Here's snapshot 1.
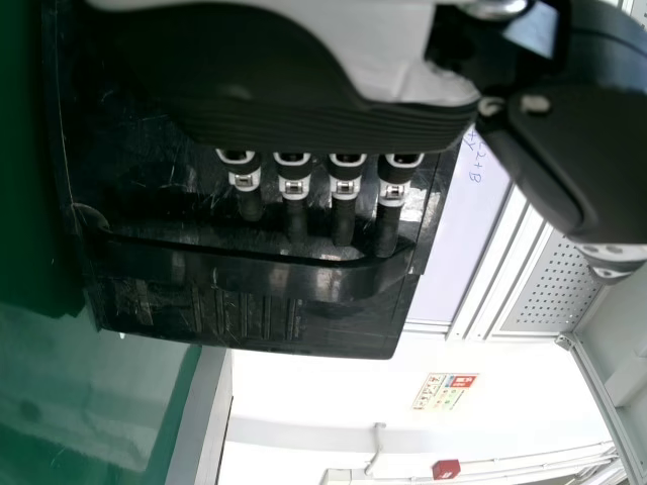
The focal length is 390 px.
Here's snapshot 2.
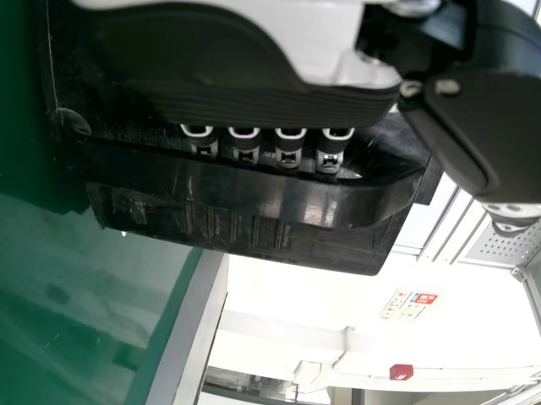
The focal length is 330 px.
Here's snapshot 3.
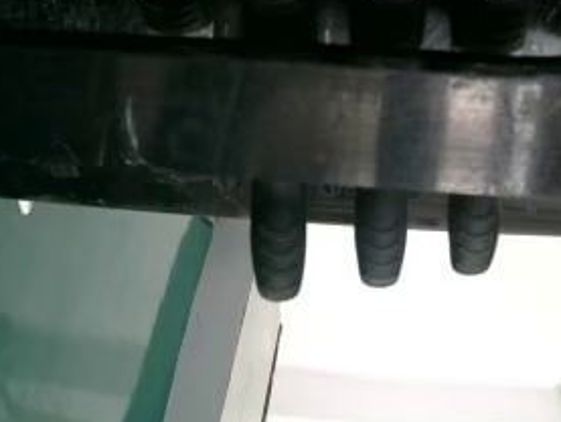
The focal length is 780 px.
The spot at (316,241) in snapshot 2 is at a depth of 0.23 m.
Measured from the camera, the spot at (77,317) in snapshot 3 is 0.46 m away.
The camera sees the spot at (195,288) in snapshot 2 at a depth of 0.69 m.
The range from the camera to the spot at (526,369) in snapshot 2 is 1.22 m.
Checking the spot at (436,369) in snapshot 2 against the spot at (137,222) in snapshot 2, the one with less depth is the spot at (137,222) in snapshot 2.
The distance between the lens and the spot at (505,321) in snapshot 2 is 1.00 m.
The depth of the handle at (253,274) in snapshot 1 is 0.23 m.
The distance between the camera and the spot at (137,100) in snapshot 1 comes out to 0.18 m.
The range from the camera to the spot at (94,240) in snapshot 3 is 0.48 m.
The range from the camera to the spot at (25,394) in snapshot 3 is 0.39 m.
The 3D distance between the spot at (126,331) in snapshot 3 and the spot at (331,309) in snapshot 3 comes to 0.59 m.
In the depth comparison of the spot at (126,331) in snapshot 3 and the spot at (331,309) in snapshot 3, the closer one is the spot at (126,331) in snapshot 3.
